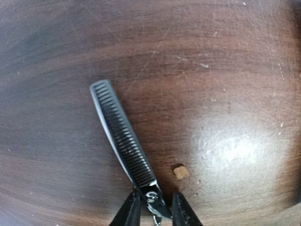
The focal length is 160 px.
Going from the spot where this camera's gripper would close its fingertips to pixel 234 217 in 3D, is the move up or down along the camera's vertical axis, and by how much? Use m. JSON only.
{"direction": "down", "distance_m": 0.027}

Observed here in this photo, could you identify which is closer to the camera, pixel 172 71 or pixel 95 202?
pixel 172 71

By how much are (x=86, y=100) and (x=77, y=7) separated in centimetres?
5.6

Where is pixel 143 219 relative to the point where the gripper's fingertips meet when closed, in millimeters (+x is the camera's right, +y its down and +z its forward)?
(-9, 21, 6)

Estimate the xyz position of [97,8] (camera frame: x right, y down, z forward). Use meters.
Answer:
(-0.031, -0.059, 0.069)

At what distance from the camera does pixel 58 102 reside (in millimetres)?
81

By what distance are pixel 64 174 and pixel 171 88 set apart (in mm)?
90

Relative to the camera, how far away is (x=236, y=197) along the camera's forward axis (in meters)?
0.094

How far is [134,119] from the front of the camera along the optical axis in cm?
8.3

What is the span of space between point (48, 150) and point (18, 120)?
3.3 cm

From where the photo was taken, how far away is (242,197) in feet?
0.309

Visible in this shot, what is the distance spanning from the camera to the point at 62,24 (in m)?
0.071

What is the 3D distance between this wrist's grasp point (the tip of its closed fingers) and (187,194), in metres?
0.021

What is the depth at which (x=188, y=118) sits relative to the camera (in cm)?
8.2

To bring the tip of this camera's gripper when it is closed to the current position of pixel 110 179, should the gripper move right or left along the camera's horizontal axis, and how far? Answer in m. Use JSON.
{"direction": "left", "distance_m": 0.028}

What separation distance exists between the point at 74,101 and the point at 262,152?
0.394 feet

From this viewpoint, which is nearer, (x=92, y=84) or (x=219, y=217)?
(x=92, y=84)

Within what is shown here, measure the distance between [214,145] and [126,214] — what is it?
2.37 inches

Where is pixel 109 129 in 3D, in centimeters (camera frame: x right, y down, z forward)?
(-2.3, 0.6, 7.9)

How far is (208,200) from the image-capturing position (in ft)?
0.310

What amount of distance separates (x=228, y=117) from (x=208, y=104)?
0.048 feet

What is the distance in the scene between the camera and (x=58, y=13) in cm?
6.9

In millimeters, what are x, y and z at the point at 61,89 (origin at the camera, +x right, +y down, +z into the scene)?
(-54, -16, 80)

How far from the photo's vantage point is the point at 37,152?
0.295 feet
